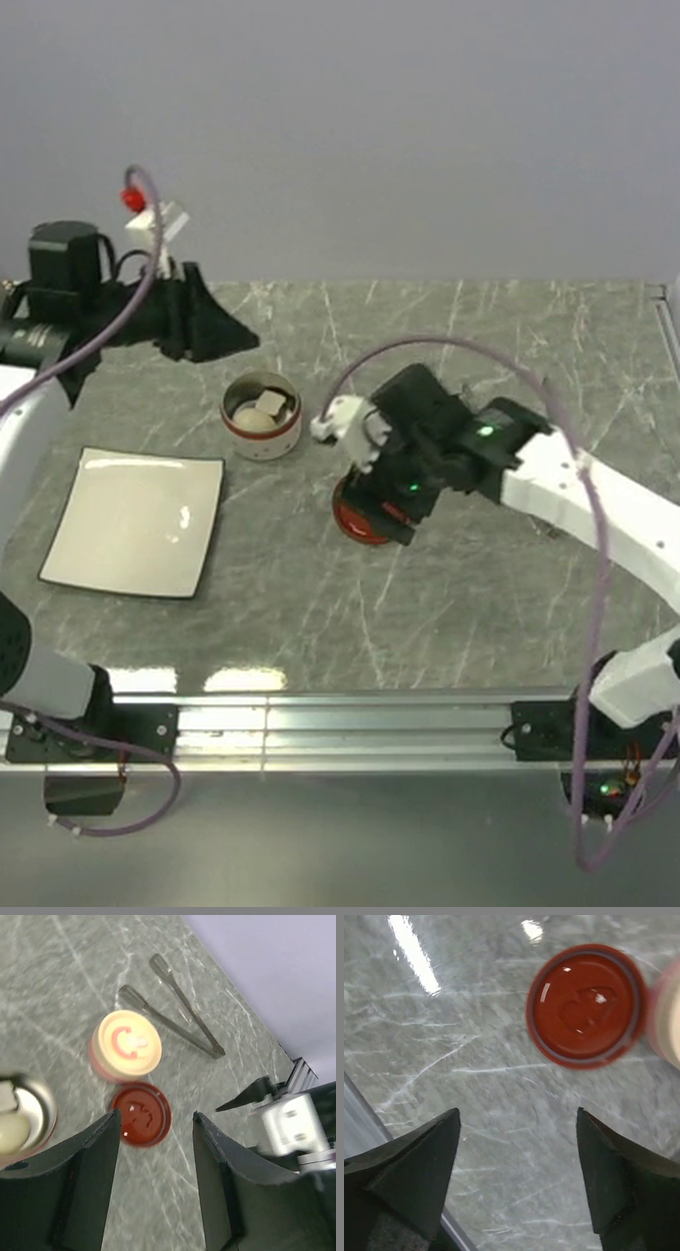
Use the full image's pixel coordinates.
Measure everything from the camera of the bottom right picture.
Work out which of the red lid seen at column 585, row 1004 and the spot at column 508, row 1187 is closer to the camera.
The red lid seen at column 585, row 1004.

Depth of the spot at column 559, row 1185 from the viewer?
34.8 centimetres.

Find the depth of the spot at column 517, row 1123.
31.9 centimetres.

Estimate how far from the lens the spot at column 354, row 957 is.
26.3 centimetres.

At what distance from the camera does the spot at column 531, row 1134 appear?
32.3 centimetres.

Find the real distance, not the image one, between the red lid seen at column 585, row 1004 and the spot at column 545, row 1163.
19.2 centimetres.

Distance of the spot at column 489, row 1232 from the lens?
37.6 centimetres.

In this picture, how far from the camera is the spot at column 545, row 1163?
33.7 centimetres.

